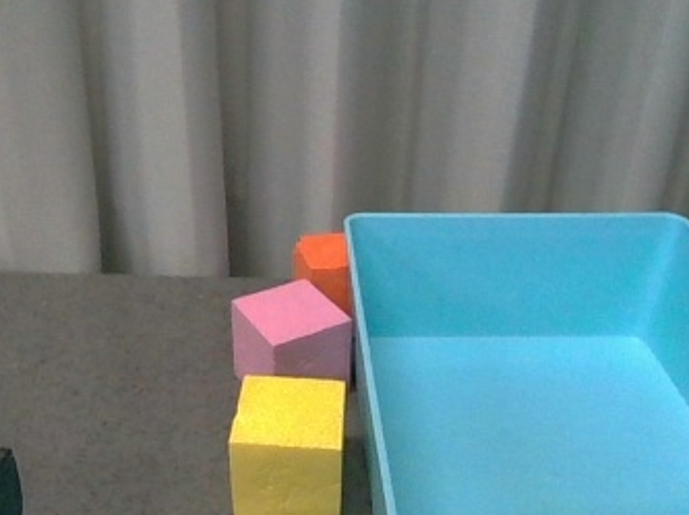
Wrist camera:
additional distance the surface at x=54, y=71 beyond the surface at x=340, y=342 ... 3.5 inches
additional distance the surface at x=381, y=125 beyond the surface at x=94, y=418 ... 7.1 inches
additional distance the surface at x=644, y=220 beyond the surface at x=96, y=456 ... 4.1 inches
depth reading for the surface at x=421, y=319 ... 24.8 inches
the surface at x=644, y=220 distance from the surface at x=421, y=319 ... 6.8 inches
